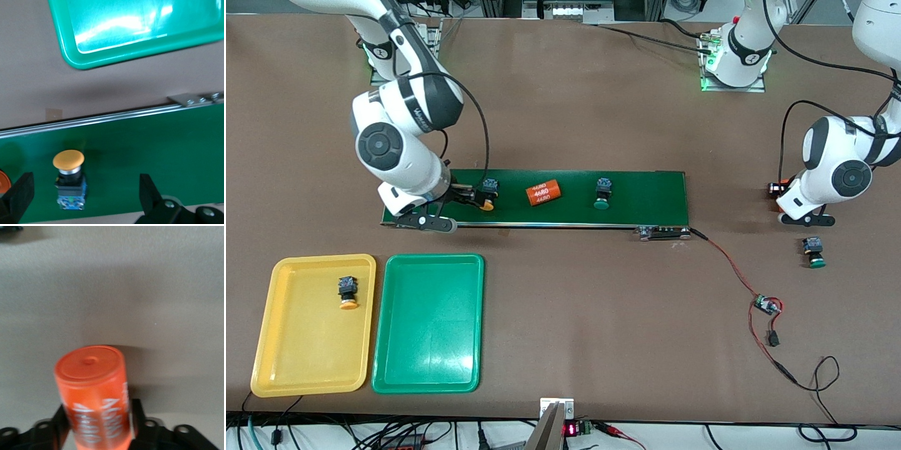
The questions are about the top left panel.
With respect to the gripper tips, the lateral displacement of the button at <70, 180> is 26 millimetres left.
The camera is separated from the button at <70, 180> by 225 millimetres.
